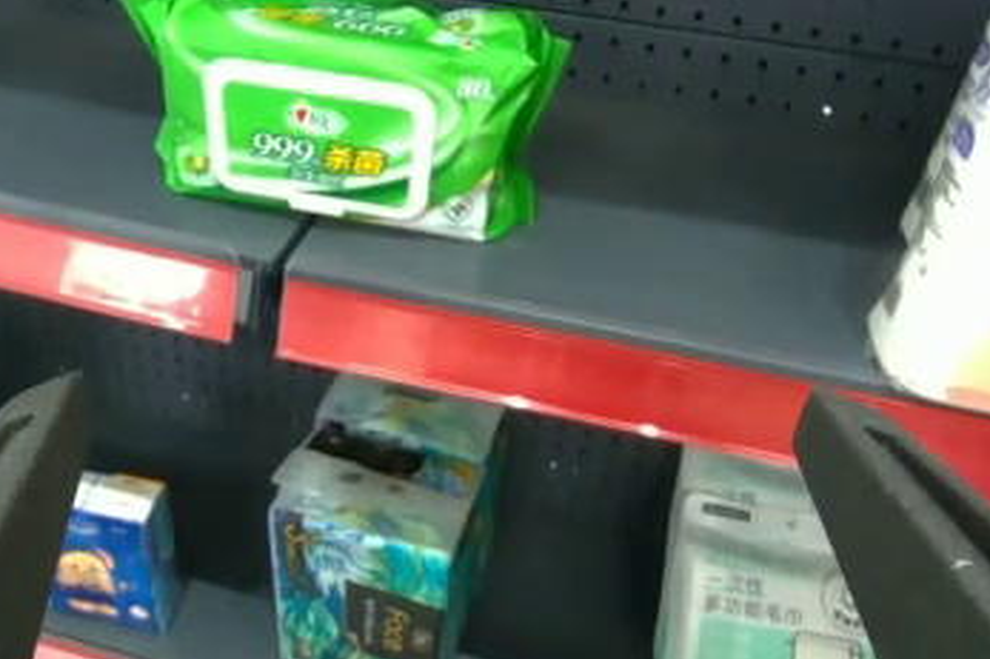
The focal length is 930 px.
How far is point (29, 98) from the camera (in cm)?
57.9
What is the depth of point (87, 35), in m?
0.658
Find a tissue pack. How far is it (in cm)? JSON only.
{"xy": [115, 566], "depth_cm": 69.1}
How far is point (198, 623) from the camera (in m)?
0.752
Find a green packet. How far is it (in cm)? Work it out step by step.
Pixel: (358, 101)
Edges: (164, 79), (528, 130)
Apparent size = sqrt((528 - 164)^2 + (130 - 79)^2) = 368 px
Real size ≈ 18.0 cm
Distance = focal length * real size / apparent size = 930 * 18.0 / 368 = 45.5 cm
